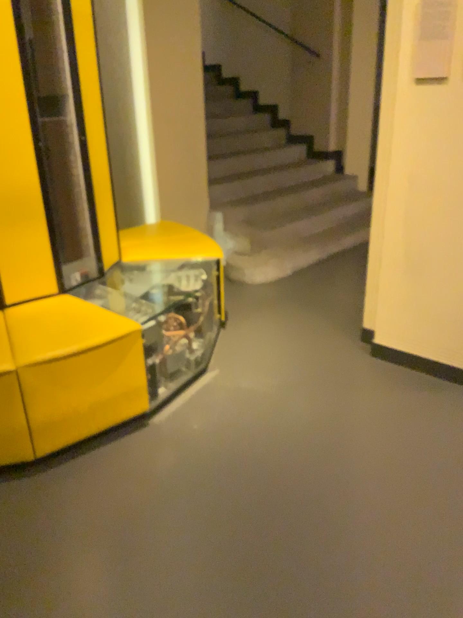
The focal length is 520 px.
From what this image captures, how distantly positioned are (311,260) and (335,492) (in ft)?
8.70

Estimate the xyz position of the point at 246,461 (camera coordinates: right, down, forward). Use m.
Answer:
(0.06, 0.64, 2.11)

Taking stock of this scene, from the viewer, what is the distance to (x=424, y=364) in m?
2.66

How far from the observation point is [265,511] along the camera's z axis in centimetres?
185

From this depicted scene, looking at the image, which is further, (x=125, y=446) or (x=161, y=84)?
(x=161, y=84)

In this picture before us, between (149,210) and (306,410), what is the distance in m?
2.22

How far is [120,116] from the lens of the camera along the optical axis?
376 centimetres

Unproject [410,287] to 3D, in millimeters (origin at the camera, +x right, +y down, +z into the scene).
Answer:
(900, -75, 2609)

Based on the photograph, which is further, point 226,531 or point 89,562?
point 226,531

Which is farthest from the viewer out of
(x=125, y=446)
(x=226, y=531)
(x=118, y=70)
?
(x=118, y=70)

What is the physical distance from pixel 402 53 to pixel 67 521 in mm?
2326

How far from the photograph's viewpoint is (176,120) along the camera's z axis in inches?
152

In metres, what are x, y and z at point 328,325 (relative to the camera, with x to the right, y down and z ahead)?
(0.61, 0.15, 3.27)

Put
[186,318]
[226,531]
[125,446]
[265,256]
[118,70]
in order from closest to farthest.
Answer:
1. [226,531]
2. [125,446]
3. [186,318]
4. [118,70]
5. [265,256]

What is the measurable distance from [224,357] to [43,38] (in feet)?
5.80

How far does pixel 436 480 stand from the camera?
6.49ft

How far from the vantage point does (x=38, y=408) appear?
1992 mm

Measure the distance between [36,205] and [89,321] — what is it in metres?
0.59

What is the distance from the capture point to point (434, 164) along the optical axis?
91.4 inches

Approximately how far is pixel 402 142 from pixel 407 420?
1.26m

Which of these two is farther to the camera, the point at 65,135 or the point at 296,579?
the point at 65,135

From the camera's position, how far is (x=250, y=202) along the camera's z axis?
15.8ft

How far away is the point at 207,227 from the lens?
415 cm
